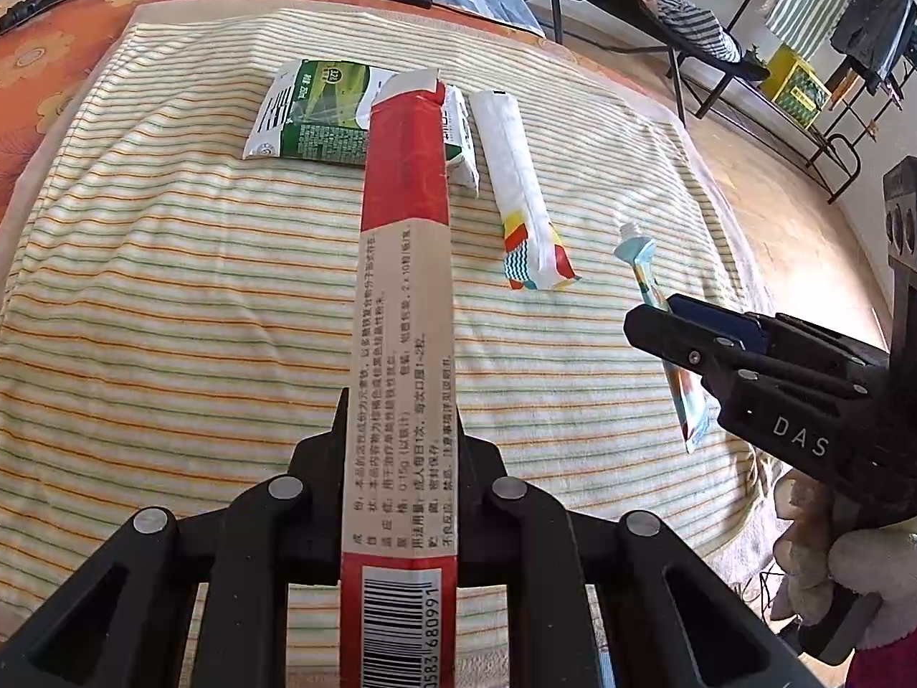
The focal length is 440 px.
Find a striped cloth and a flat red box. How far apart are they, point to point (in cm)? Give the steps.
Striped cloth: pixel (178, 298), depth ≈ 19.3 cm
Flat red box: pixel (402, 356), depth ≈ 6.8 cm
Offset in the image plane ≈ 10.3 cm
Depth offset = 19.3 - 6.8 = 12.5 cm
Total distance = sqrt(offset in the image plane^2 + depth offset^2) = sqrt(10.3^2 + 12.5^2) = 16.2 cm
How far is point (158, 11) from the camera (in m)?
0.318
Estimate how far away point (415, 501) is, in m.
0.059
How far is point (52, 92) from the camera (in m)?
0.260
